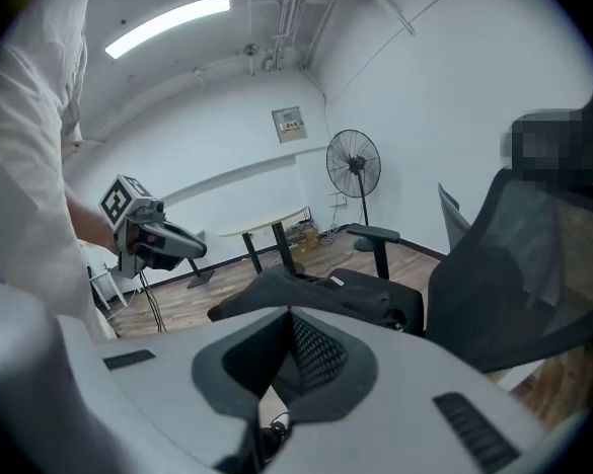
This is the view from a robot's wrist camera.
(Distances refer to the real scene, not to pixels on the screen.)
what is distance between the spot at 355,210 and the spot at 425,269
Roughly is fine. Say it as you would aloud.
One hundred fifty-three centimetres.
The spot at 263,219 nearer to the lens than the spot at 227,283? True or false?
True.
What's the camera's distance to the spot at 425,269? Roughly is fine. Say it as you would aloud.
One hundred eighteen centimetres.
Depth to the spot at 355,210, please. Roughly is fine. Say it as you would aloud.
Two hundred forty-nine centimetres.
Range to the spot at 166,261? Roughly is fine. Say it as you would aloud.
Twenty-two centimetres.
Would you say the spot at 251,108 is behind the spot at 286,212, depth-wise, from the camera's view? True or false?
True.
